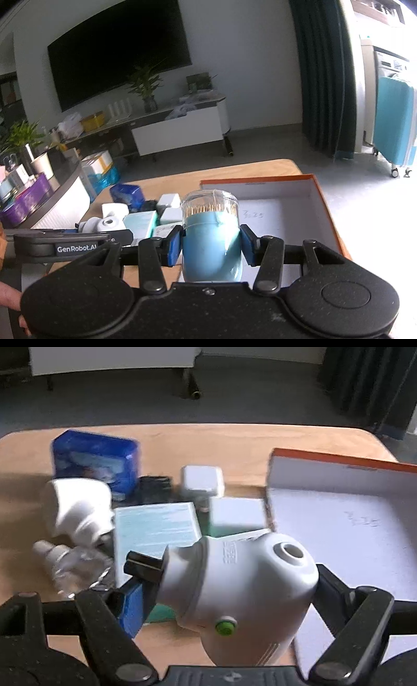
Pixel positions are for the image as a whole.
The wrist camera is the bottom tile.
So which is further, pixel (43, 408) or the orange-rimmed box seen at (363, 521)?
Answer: Pixel (43, 408).
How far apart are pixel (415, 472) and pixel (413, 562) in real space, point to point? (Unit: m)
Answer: 0.110 m.
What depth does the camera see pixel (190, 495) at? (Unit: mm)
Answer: 295 mm.
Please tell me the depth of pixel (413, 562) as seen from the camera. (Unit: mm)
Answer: 277 mm.
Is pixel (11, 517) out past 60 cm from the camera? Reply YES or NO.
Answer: NO.
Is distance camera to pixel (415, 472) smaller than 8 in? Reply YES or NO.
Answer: NO.
